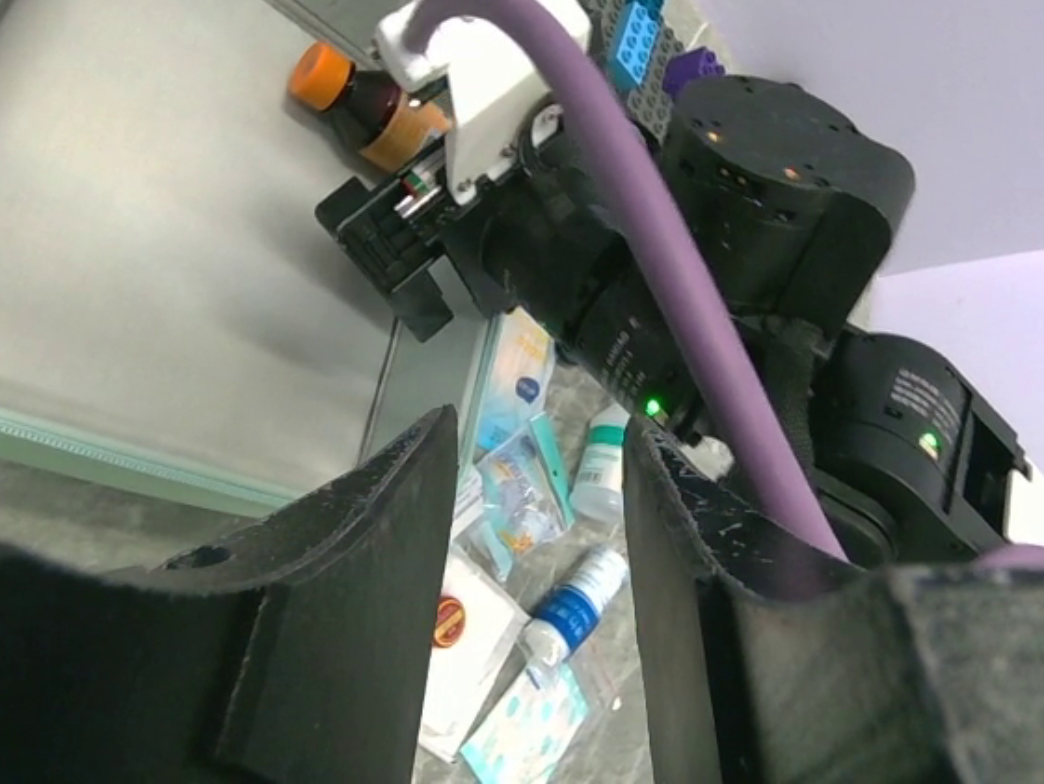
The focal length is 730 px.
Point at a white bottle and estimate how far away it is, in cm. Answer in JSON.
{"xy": [598, 496], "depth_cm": 49.4}
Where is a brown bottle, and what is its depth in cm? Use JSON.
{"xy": [378, 123], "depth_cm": 36.3}
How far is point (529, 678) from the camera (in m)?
0.447
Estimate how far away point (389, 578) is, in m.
0.094
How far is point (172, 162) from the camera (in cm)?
32.4
